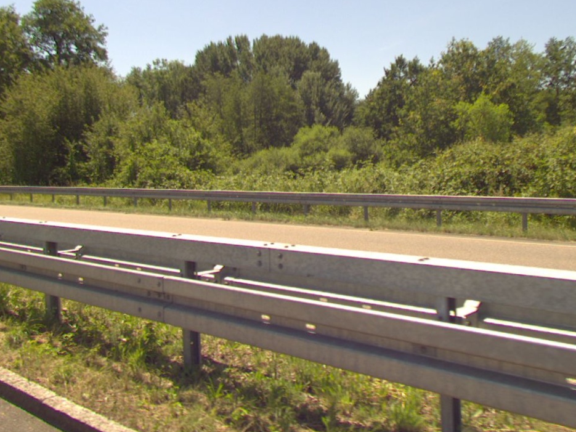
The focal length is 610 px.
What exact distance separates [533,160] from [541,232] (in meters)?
4.32

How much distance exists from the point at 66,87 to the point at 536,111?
29.0 m

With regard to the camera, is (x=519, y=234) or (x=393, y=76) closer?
(x=519, y=234)

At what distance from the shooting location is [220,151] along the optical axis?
97.8 ft

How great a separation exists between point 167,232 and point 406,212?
6.21 meters

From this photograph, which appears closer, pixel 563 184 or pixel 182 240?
pixel 182 240

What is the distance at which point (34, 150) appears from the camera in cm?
3682

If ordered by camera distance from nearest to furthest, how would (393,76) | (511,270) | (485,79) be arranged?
(511,270)
(485,79)
(393,76)

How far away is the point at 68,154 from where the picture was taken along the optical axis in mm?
39944

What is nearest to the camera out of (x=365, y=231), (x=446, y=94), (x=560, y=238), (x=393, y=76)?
(x=560, y=238)

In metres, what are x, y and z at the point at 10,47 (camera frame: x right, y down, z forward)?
(-21.10, -12.43, 45.97)

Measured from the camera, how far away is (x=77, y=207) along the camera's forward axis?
77.5 feet

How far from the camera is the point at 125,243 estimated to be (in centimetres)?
1263

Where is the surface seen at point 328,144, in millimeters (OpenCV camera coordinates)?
(5203, -8832, 77761)

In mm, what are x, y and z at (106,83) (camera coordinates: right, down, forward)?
(-11881, -8463, 39859)

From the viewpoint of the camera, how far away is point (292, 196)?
1693cm

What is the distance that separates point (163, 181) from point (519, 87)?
68.9 ft

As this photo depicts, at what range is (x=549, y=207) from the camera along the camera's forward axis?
12.4 m

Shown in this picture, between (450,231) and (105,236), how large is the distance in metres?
7.64

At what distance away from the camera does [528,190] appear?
15305 mm

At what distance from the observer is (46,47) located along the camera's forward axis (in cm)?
5205

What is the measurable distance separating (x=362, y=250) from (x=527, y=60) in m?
62.7

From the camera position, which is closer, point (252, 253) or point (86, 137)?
point (252, 253)
